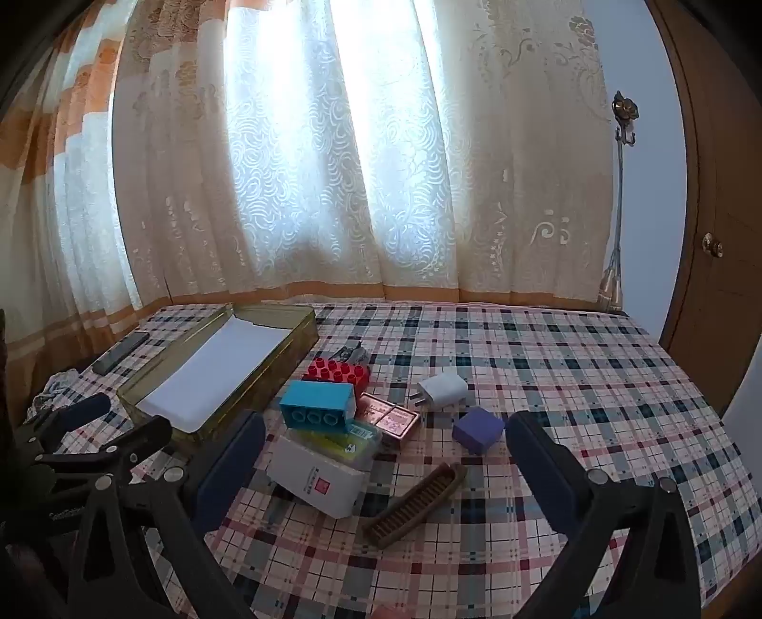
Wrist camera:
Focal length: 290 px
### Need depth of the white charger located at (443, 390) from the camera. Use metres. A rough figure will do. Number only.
0.31

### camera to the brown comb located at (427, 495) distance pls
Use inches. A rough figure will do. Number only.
8

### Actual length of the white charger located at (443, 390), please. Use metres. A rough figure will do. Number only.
0.06

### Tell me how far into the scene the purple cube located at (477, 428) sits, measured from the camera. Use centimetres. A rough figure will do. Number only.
26

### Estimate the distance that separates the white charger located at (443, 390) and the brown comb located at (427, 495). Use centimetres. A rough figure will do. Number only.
13

